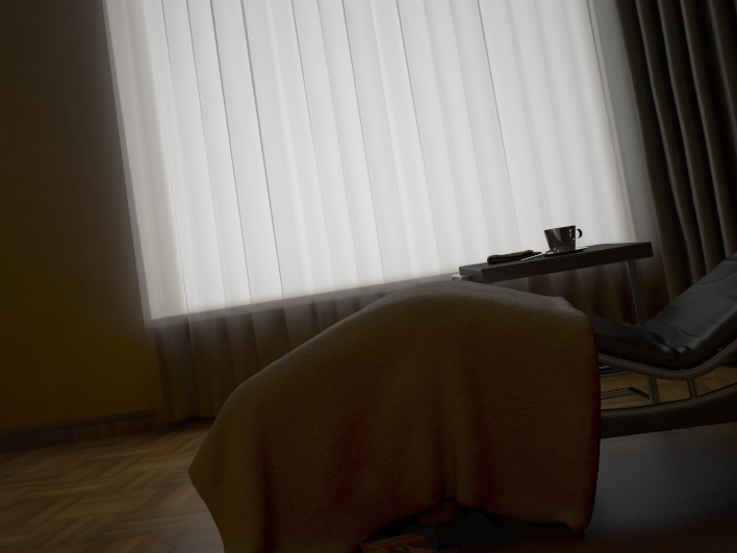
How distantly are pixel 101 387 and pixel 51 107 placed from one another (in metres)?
1.26

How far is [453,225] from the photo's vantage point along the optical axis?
3773 millimetres

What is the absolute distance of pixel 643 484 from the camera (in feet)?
7.05

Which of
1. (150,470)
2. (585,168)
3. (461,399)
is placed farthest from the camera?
(585,168)

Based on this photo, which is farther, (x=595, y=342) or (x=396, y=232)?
(x=396, y=232)

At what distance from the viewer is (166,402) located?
395 centimetres

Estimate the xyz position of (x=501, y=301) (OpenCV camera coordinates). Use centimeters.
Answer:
(28, 5, 196)

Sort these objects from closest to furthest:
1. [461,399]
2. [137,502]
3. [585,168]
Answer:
1. [461,399]
2. [137,502]
3. [585,168]

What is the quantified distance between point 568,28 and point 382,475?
2326 mm

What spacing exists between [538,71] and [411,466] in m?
2.24

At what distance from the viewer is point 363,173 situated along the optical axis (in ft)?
12.5

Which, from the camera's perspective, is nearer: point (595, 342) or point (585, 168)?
point (595, 342)

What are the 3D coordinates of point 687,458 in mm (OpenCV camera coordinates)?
(776, 439, 2302)

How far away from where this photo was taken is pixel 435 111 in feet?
12.3

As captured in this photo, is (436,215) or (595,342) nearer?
(595,342)

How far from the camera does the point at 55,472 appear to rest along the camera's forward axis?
136 inches

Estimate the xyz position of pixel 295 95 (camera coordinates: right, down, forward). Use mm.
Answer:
(-308, -761, 3809)

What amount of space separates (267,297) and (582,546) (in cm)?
226

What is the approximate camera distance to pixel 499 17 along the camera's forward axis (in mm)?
3708

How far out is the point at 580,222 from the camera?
3683 mm

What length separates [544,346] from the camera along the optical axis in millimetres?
1901

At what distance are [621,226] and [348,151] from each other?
1.15m

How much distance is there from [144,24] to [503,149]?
164 centimetres
